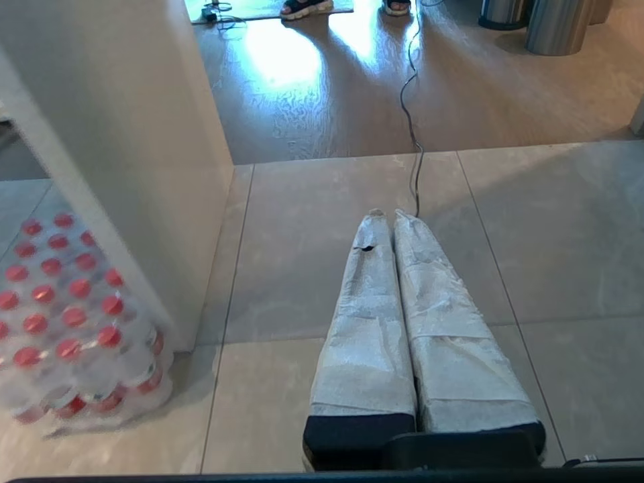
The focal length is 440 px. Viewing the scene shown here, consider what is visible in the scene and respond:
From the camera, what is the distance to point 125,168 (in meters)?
0.689

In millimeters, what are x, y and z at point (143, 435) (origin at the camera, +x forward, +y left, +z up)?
(795, 317, -348)

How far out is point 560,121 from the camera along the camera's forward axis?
1.355 meters

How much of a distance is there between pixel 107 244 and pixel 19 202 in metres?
0.868

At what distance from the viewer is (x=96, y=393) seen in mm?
742

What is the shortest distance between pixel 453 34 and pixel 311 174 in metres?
1.115

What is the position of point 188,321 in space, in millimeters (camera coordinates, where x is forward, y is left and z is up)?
(894, 268, -162)

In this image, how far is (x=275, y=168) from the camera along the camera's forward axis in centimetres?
131.8

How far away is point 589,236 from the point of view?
1011mm

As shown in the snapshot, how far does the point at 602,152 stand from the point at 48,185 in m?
1.653

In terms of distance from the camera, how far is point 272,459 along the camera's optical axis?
741 millimetres

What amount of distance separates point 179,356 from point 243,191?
516 millimetres

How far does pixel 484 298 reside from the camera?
36.25 inches

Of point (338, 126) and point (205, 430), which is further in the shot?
point (338, 126)

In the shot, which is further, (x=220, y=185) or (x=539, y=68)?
(x=539, y=68)

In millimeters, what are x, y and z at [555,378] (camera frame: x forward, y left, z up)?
(781, -436, -256)

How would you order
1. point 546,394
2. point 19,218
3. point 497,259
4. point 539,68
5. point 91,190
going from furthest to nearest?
1. point 539,68
2. point 19,218
3. point 497,259
4. point 546,394
5. point 91,190

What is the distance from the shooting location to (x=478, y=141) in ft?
4.328

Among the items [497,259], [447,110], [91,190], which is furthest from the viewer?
[447,110]

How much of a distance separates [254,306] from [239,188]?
422 mm

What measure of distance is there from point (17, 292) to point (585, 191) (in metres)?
1.292

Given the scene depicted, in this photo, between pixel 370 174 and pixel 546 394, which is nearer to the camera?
pixel 546 394

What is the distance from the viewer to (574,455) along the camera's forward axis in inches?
27.17
